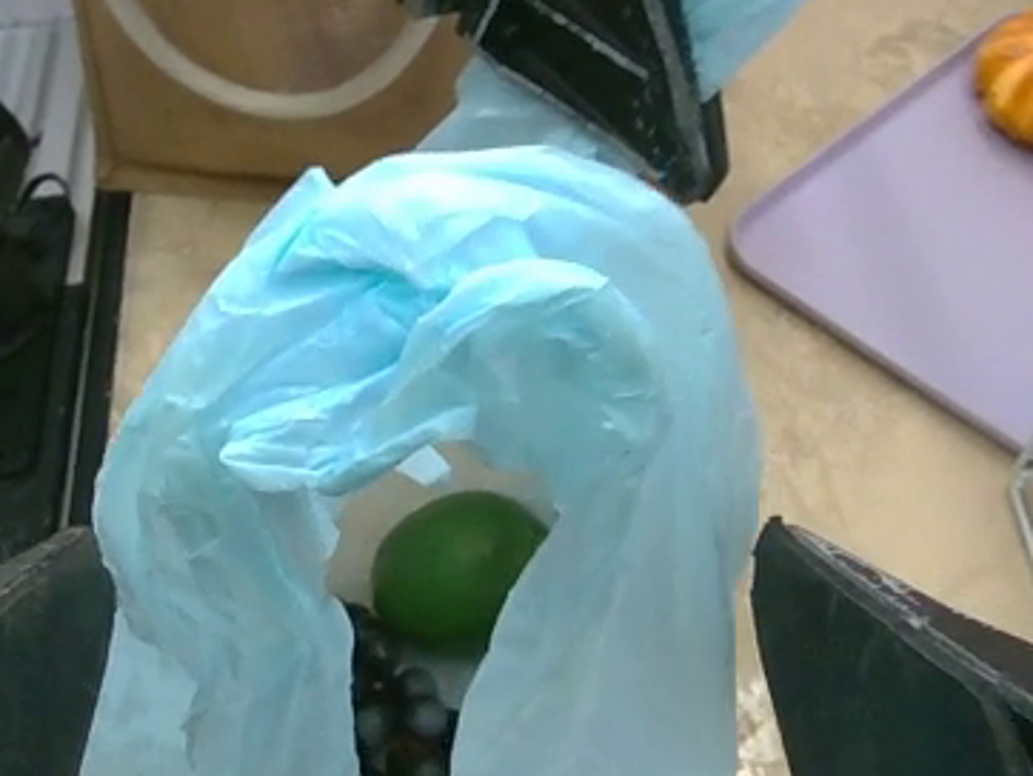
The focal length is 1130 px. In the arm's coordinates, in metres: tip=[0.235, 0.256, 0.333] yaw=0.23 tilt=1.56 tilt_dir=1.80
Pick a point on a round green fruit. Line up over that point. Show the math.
Round green fruit: pixel (455, 563)
Where the gripper would land: (428, 548)
Error right in the picture ≈ -0.010 m, after correcting for the viewing angle (in raw pixels, the point is right of the landing spot)
Error up in the picture ≈ 0.151 m
Picture right, in the arm's axes = (cos(yaw), sin(yaw)) = (cos(0.23), sin(0.23)) = (0.974, 0.228)
Picture up, in the arm's axes = (-sin(yaw), cos(yaw)) = (-0.228, 0.974)
Move = error right · picture right + error up · picture up = -0.010 · (0.974, 0.228) + 0.151 · (-0.228, 0.974) = (-0.044, 0.145) m
Goal = tip + move = (0.235, 0.256) + (-0.044, 0.145) = (0.191, 0.401) m
Distance to move = √((-0.044)² + 0.145²) = 0.152 m
Lined up to begin with (within 0.02 m)? 0.152 ≥ 0.02, so no
